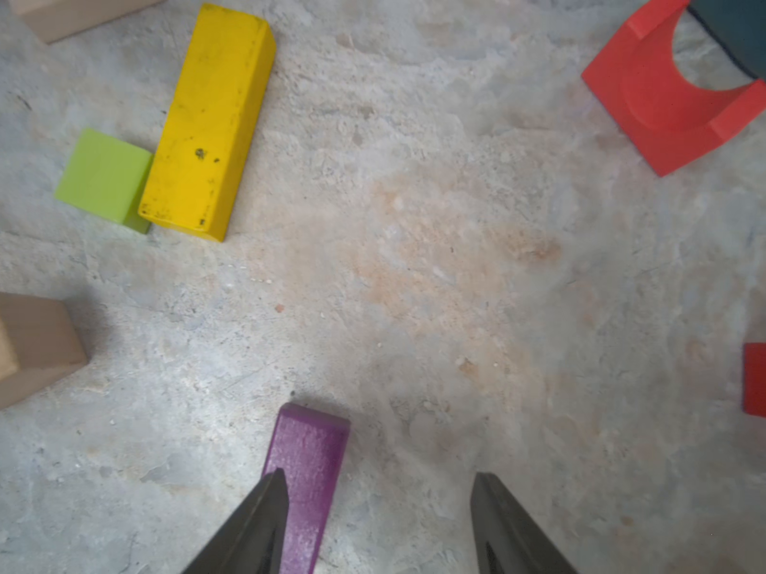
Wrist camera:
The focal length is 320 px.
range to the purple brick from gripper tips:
40 mm.
